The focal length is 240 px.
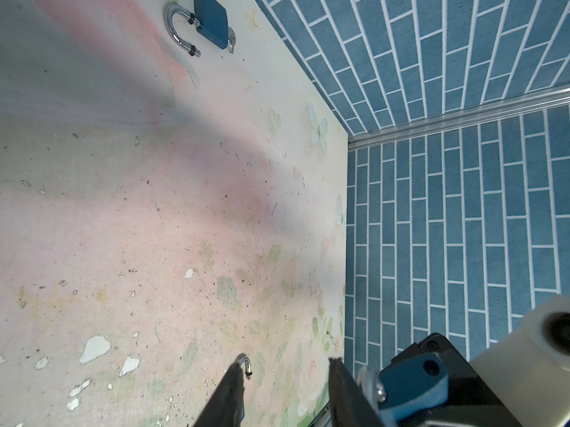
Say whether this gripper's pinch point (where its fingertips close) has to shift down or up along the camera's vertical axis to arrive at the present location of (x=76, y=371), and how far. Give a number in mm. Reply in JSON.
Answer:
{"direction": "down", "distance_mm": 58}

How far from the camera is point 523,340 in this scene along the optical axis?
0.139 metres

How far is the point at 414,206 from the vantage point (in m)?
0.703

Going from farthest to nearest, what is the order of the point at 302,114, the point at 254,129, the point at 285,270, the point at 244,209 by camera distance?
1. the point at 302,114
2. the point at 285,270
3. the point at 254,129
4. the point at 244,209

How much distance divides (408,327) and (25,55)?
0.825 metres

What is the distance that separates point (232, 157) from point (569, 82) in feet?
2.461

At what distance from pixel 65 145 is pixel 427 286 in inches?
30.28

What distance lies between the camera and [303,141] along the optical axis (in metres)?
0.521

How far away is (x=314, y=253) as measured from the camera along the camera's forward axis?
0.539 metres

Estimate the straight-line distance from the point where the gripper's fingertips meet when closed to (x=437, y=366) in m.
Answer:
0.072

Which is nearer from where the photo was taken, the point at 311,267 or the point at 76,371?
the point at 76,371

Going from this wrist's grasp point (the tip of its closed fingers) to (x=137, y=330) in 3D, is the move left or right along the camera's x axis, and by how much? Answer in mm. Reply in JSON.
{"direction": "left", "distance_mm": 139}

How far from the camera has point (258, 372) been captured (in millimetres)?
354

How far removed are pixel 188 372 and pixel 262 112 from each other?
1.180ft

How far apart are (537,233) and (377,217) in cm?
35.9

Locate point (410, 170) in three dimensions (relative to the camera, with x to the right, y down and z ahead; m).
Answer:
(0.376, -0.115, 0.725)

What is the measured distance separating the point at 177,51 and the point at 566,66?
0.733 meters

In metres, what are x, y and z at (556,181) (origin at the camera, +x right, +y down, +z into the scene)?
(0.617, -0.068, 0.552)

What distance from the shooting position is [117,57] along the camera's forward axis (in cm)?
22.9

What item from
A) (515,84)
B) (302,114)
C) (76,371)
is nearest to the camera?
(76,371)

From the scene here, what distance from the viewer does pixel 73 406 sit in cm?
17.5

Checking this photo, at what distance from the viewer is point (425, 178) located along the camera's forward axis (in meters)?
0.701

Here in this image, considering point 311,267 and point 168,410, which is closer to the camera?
point 168,410

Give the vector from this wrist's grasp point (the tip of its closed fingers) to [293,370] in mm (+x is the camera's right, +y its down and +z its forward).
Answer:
(17, 225, 350)

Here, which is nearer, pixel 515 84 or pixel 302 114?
pixel 302 114

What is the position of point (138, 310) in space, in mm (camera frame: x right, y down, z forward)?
(-139, 86, 222)

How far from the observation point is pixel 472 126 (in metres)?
0.660
